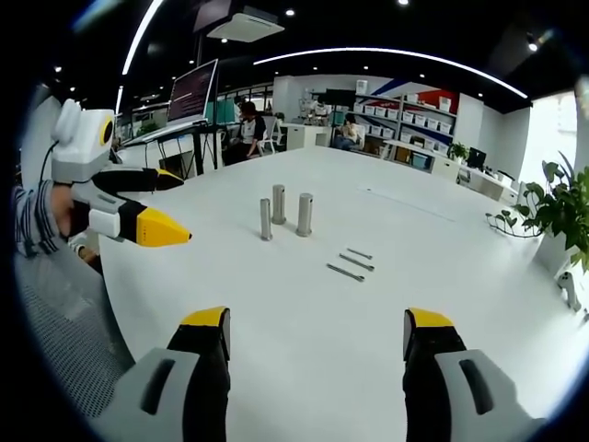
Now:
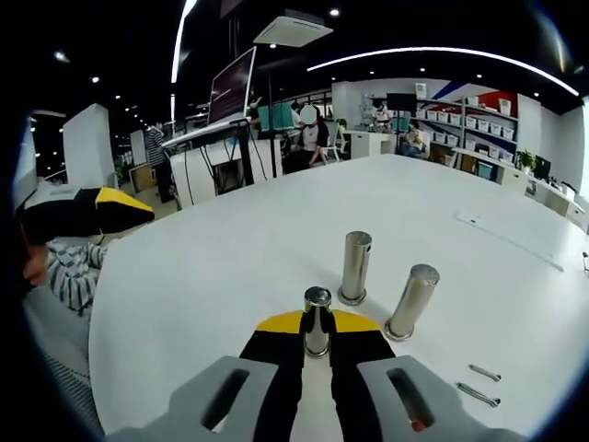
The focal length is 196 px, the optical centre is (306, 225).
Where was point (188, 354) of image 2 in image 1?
[194, 255]
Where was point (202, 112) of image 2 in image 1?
[145, 105]
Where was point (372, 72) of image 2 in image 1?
[315, 68]
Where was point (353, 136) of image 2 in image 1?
[290, 129]
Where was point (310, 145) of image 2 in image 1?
[248, 138]
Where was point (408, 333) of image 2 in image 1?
[307, 233]
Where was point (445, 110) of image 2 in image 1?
[384, 105]
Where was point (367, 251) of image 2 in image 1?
[283, 192]
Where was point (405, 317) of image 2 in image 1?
[302, 220]
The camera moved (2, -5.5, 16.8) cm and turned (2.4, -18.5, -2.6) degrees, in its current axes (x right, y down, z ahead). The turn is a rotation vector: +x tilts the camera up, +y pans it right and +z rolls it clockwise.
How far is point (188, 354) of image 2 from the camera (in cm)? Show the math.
Match in image 1: (194, 255)
Lens distortion: too large to triangulate
Estimated depth ~ 11.0 cm
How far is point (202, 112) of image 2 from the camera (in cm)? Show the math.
Match in image 1: (145, 105)
Lens distortion: too large to triangulate
Estimated depth ~ 411.7 cm
